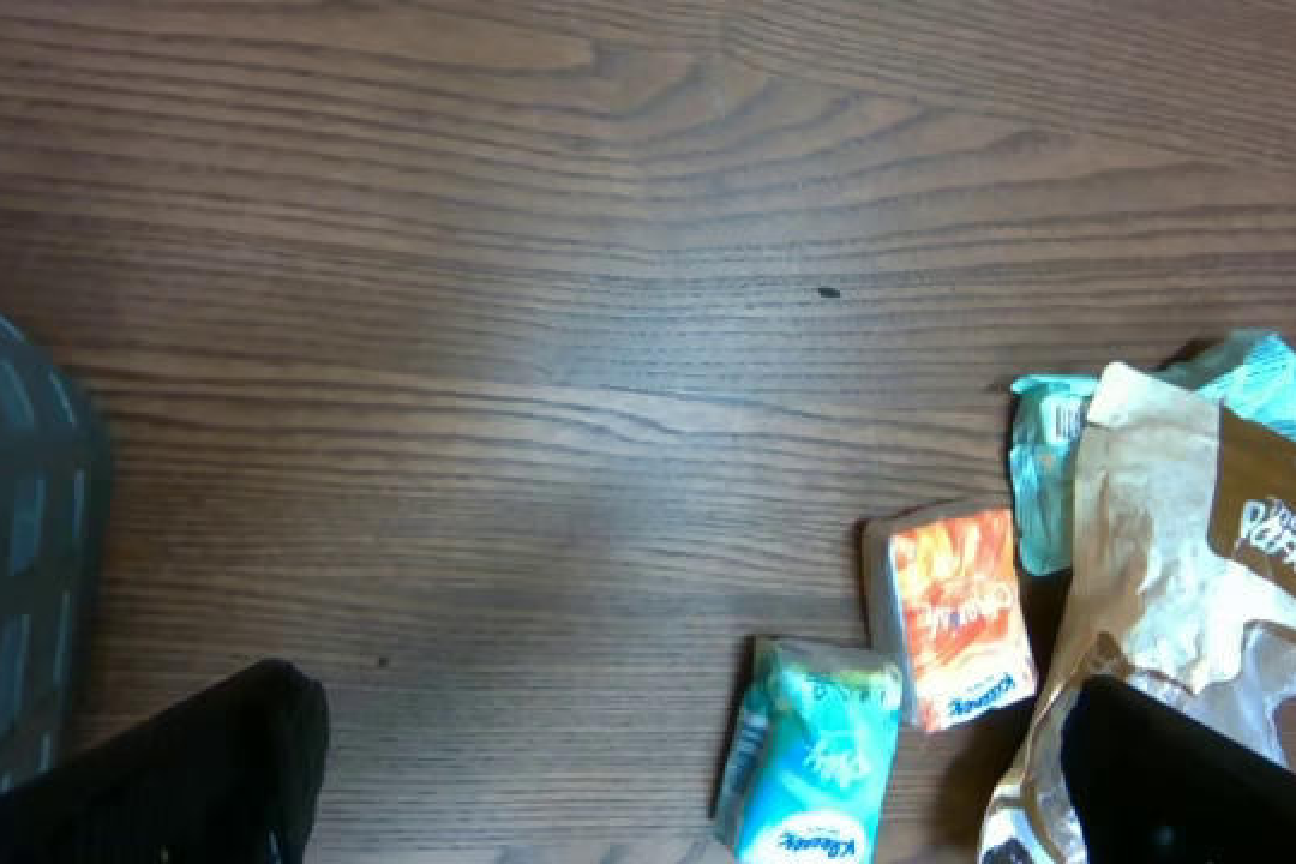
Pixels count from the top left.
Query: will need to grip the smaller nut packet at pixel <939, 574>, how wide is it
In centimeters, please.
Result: It measures about 5.5 centimeters.
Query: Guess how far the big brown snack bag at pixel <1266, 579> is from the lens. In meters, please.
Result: 0.257 meters.
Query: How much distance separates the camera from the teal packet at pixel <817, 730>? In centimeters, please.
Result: Maybe 25.8 centimeters.
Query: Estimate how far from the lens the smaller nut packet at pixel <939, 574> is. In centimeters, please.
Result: It's roughly 27.7 centimeters from the lens.
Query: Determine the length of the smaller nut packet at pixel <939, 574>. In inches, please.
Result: 3.0 inches end to end.
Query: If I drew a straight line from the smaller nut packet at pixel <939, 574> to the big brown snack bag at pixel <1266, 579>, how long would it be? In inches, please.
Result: They're about 4.1 inches apart.
